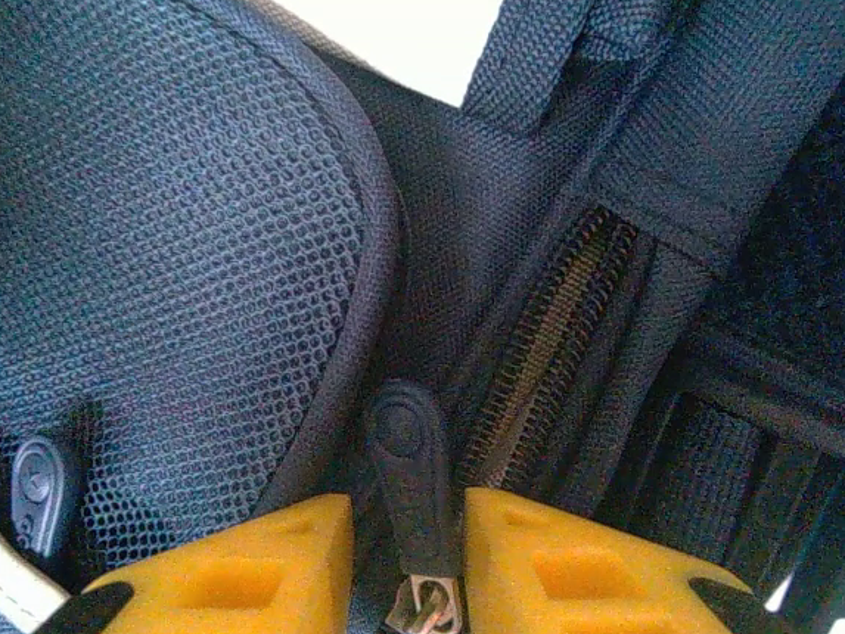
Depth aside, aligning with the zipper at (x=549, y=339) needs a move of 0.023 meters to the right and 0.026 meters up.
